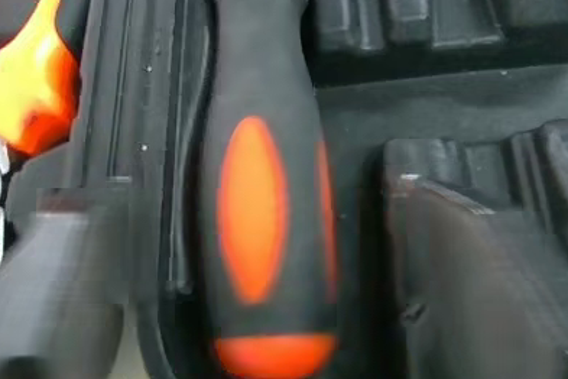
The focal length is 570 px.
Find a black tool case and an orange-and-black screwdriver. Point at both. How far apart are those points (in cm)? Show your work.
Black tool case: at (492, 26), depth ~ 11.9 cm
Orange-and-black screwdriver: at (268, 216), depth ~ 10.1 cm
Difference across the image ~ 6.2 cm
Depth difference = 11.9 - 10.1 = 1.8 cm
Distance = sqrt(difference across the image**2 + depth difference**2) = sqrt(6.2**2 + 1.8**2) = 6.5 cm
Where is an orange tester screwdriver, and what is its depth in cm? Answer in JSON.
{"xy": [23, 110], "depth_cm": 12.6}
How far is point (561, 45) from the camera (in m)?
0.118
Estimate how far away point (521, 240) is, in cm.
6.7
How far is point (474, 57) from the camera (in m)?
0.121
